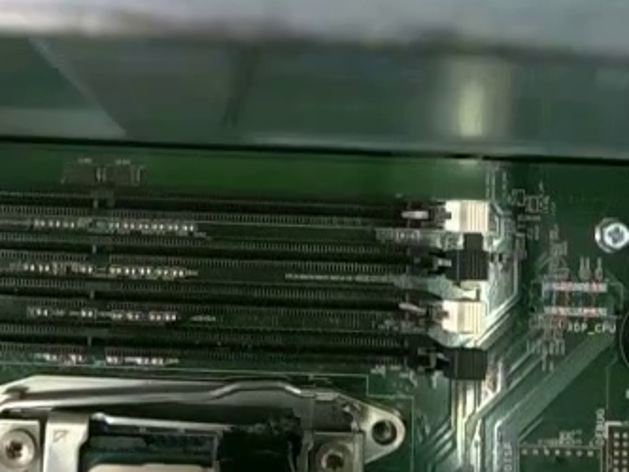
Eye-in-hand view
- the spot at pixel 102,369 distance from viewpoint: 17 centimeters
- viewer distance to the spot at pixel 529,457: 19 centimeters
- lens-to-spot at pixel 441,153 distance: 18 centimeters
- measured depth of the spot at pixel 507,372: 18 centimeters
